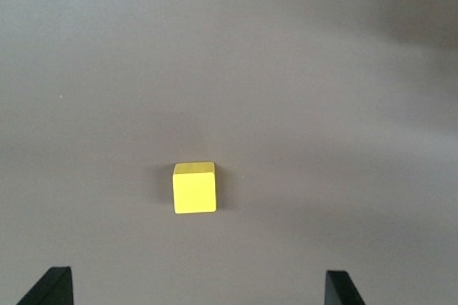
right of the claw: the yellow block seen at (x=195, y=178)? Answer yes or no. no
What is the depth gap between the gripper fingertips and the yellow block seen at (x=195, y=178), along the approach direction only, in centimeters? 33.9 centimeters
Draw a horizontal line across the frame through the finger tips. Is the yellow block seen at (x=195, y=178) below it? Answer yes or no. no
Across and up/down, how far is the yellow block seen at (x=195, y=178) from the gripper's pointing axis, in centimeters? 2.8 centimeters left / 4.2 centimeters down
